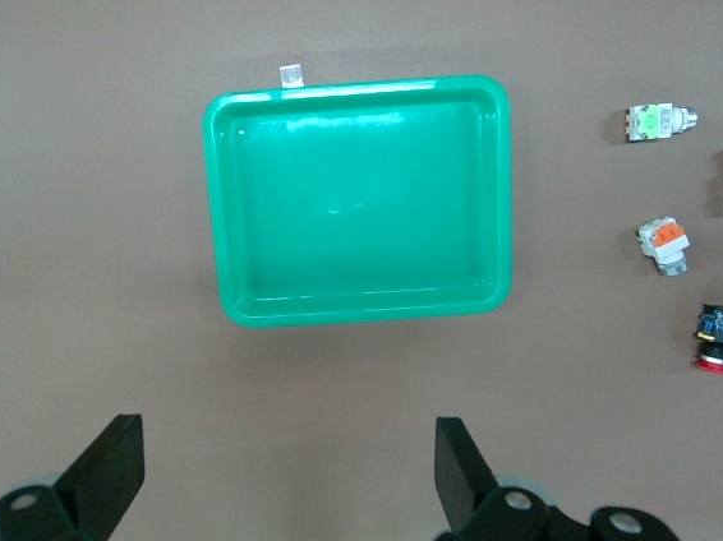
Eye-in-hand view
**Question:** Do I correct left or right to get aligned with the green tray at x=357, y=313?
**Answer:** Right.

**Question:** Determine if the end effector, advanced 20 cm along its pointing direction, would still be short of the green tray at x=357, y=313. (Y/N)
**Answer:** Y.

